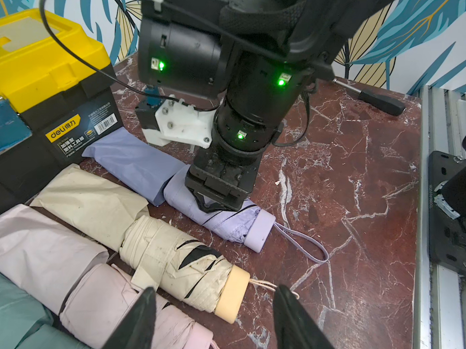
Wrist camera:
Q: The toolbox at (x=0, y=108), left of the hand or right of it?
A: Left
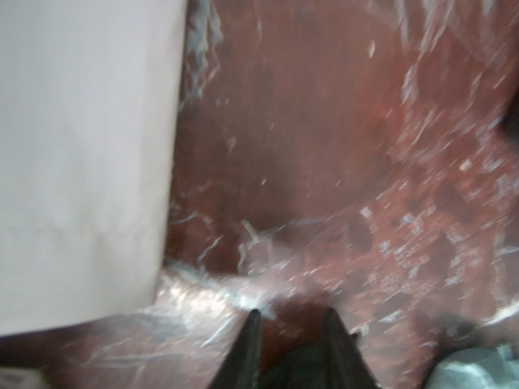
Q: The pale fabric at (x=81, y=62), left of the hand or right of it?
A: Left
